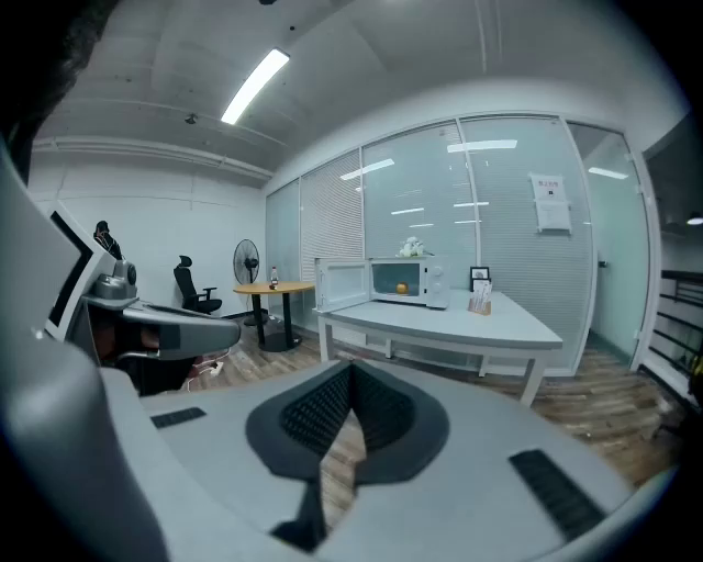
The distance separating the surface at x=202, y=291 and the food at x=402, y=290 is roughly 3.12 m.
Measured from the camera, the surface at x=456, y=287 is 1.27 m away.
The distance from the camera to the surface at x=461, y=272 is 1.24 m.
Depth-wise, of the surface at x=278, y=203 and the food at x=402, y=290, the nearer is the food at x=402, y=290.
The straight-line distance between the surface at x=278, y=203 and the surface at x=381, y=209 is 2.01 m.
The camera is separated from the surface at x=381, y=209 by 1.59 m.
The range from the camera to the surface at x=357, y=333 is 1.88 m.
